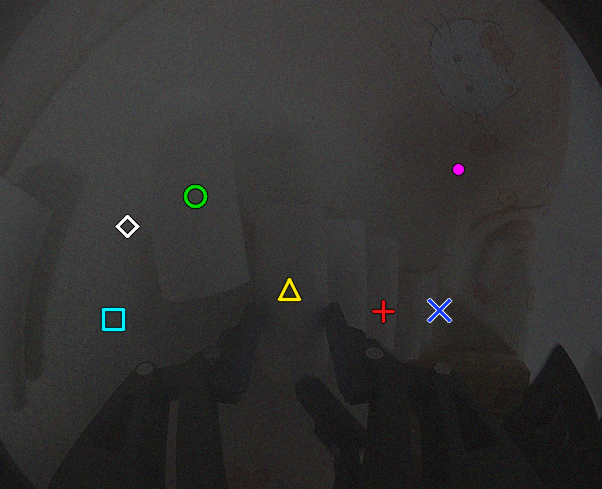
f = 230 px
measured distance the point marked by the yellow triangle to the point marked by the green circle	61 millimeters
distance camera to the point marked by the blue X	407 millimeters
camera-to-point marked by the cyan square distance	86 millimeters
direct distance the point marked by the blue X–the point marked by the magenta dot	289 millimeters
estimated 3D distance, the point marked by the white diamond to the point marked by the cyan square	49 millimeters
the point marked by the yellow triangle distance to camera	111 millimeters
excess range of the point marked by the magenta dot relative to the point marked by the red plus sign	167 millimeters
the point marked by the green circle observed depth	90 millimeters
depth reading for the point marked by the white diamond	96 millimeters
